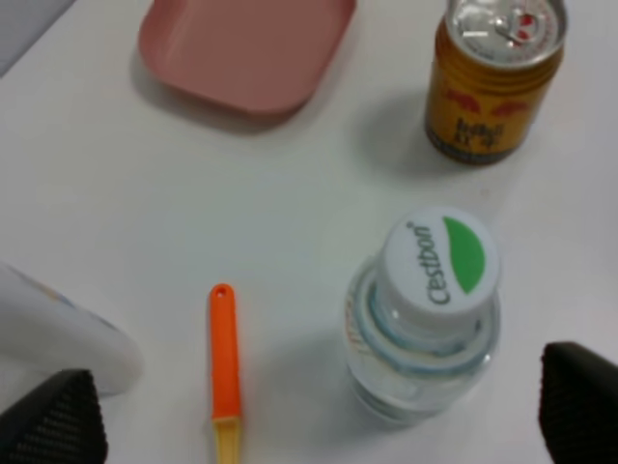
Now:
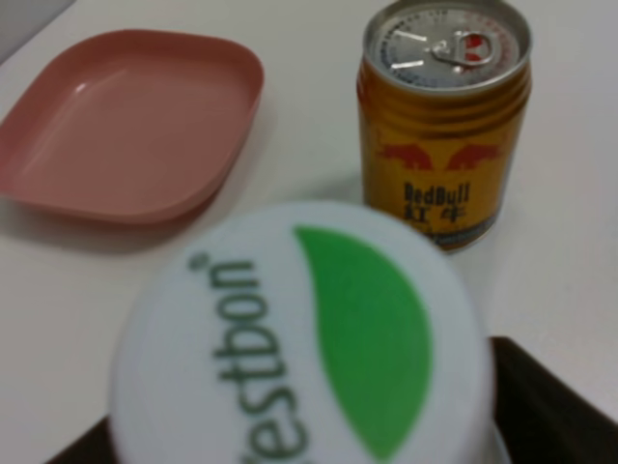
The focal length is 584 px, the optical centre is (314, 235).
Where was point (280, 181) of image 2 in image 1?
[364, 88]
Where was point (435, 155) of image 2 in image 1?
[484, 104]
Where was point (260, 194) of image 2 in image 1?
[347, 98]
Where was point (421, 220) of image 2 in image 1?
[465, 144]
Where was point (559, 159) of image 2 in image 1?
[589, 97]
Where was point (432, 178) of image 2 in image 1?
[478, 118]
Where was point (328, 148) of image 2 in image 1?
[405, 62]
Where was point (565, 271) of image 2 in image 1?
[567, 190]
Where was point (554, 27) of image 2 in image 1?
out of view
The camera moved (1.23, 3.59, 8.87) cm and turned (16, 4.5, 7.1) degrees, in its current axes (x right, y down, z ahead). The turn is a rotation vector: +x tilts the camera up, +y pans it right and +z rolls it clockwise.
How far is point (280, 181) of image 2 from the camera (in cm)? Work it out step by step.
Same point in image 1: (364, 88)
Lens distortion: small
With the camera's turn undone = (364, 88) rotated by (-16, -4.5, -7.1) degrees = (309, 252)
Shift in y = 252 - 181 = 71 px
Pixels from centre = 252 - 235 = 17 px
Depth = (focal length * move down - pixels from centre * move ahead) / shift = (584 * 3.59 - 17 * 8.87) / 71 = (2096.56 - 150.79) / 71 = 1945.77 / 71 = 27.4 cm
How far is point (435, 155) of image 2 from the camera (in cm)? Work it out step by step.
Same point in image 1: (484, 104)
Lens distortion: small
With the camera's turn undone = (484, 104) rotated by (-16, -4.5, -7.1) degrees = (425, 254)
Shift in y = 254 - 155 = 99 px
Pixels from centre = 254 - 235 = 19 px
Depth = (focal length * move down - pixels from centre * move ahead) / shift = (584 * 3.59 - 19 * 8.87) / 99 = (2096.56 - 168.53) / 99 = 1928.03 / 99 = 19.5 cm
